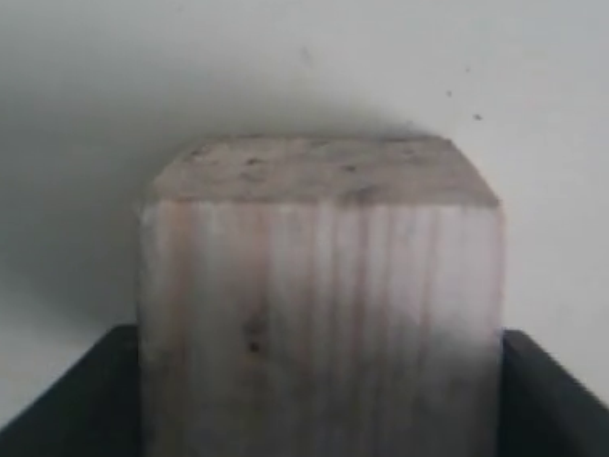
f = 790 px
Which is at less depth: the surface at (103,185) or the surface at (161,362)?
A. the surface at (103,185) B. the surface at (161,362)
Answer: B
Is the surface at (216,409) farther from the camera than the surface at (293,110)?
A. No B. Yes
Answer: A
Is the surface at (519,245) set back farther from the camera than the surface at (196,330)?
A. Yes B. No
Answer: A
If I'm looking through this camera, how far away is the surface at (370,275)?
A. 100 millimeters B. 166 millimeters C. 60 millimeters
Answer: A
Please estimate how far the surface at (519,245) lies from the surface at (103,185).
A. 27 millimeters B. 83 millimeters C. 47 millimeters D. 15 millimeters
Answer: B
